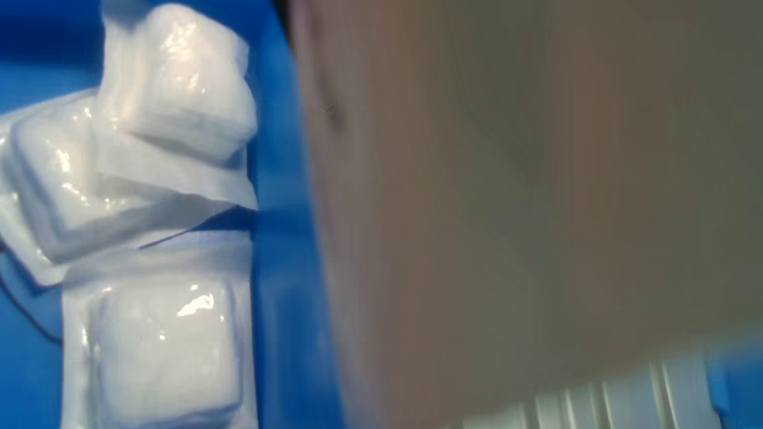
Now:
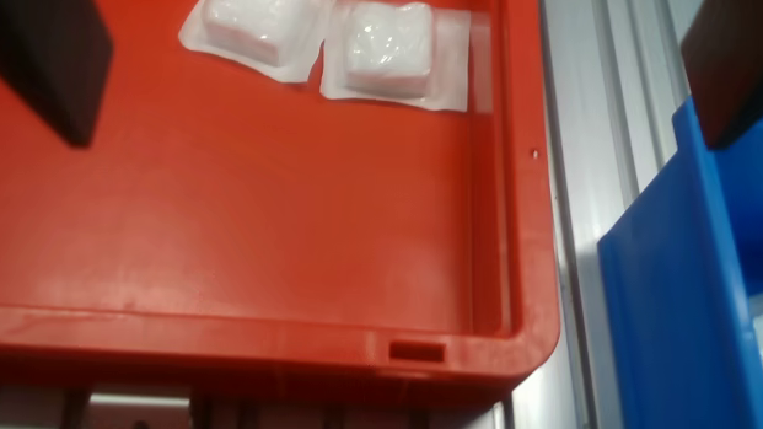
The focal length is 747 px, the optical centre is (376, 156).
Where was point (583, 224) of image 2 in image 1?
out of view
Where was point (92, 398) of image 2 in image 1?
out of view
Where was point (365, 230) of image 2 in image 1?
out of view
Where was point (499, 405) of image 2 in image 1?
out of view
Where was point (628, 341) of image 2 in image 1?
out of view
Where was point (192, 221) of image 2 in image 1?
out of view
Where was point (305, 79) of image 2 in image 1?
out of view
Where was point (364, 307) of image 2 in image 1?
out of view
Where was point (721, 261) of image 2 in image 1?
out of view
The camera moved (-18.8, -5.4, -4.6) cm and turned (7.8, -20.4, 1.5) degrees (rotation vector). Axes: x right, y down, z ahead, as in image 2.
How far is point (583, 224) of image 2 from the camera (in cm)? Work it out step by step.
In image 1: out of view, so can't triangulate
Depth ~ 40.5 cm
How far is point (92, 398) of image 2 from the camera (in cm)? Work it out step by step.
In image 1: out of view, so can't triangulate
Depth ~ 30.8 cm
